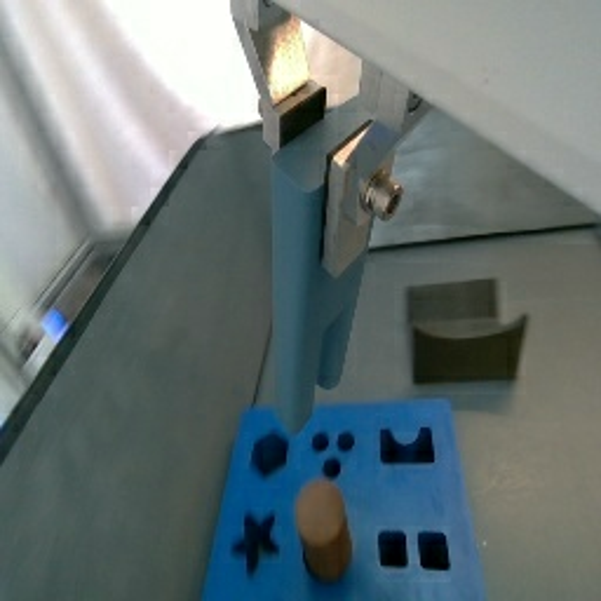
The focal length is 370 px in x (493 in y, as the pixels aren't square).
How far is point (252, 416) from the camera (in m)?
0.425
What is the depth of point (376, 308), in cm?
56.1
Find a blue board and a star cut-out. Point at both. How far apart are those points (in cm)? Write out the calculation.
Blue board: pixel (395, 466), depth ≈ 35.2 cm
Star cut-out: pixel (257, 536), depth ≈ 34.0 cm
Gap in the image plane ≈ 13.9 cm
Depth gap = 35.2 - 34.0 = 1.2 cm
Straight-line distance = √(gap in the image plane² + depth gap²) = √(13.9² + 1.2²) = 14.0 cm
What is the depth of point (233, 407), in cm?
47.1
